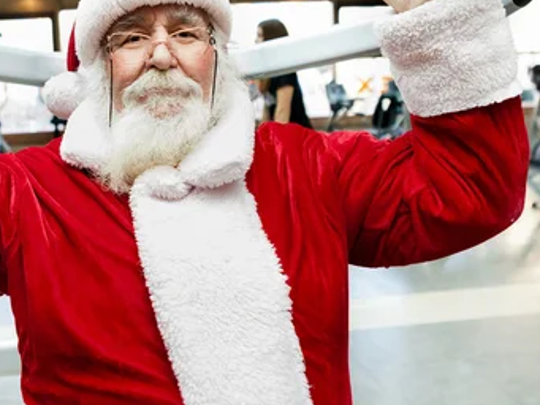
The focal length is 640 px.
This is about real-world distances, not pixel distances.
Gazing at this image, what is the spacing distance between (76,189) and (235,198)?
9.1 inches

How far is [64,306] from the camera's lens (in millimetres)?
834

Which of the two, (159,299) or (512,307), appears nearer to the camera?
(159,299)

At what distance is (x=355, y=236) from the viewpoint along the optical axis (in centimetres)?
104

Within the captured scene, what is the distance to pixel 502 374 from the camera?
8.02ft

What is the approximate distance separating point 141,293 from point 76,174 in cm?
21

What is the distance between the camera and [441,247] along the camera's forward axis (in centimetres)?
98

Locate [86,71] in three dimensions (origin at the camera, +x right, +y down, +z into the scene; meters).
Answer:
(-0.32, -0.23, 1.08)

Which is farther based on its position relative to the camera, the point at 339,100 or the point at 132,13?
the point at 339,100

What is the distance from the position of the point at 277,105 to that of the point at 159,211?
8.00ft

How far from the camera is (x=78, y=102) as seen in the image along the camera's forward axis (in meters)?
1.10

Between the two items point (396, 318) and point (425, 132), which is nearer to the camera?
point (425, 132)

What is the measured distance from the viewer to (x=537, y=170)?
15.8 feet

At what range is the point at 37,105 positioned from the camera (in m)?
9.29

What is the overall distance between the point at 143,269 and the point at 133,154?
0.58 ft

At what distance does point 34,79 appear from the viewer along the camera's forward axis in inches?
47.1

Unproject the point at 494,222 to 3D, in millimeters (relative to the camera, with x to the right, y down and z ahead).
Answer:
(312, 27, 951)

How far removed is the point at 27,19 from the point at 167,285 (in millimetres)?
9634

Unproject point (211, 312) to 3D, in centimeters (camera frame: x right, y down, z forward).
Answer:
(-8, 14, 85)

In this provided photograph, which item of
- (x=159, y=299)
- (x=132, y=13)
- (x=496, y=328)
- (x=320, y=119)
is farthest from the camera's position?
(x=320, y=119)

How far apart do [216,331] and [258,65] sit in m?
0.64

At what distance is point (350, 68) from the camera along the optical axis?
9956mm

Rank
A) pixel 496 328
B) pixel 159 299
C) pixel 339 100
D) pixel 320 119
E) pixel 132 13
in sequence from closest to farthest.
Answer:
pixel 159 299
pixel 132 13
pixel 496 328
pixel 339 100
pixel 320 119
